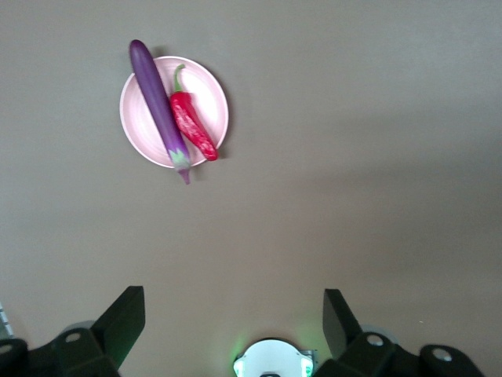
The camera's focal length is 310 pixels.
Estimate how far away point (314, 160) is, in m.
0.58
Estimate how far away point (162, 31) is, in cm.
53.0
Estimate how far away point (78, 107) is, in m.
0.58
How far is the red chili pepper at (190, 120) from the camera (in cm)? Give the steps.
Actual size ≈ 14.9 cm
Opposite edges: (174, 78), (204, 155)
Size in the image = sqrt((204 - 174)^2 + (155 - 78)^2) = 83 px
Depth = focal length * actual size / size in the image = 310 * 14.9 / 83 = 55.7 cm
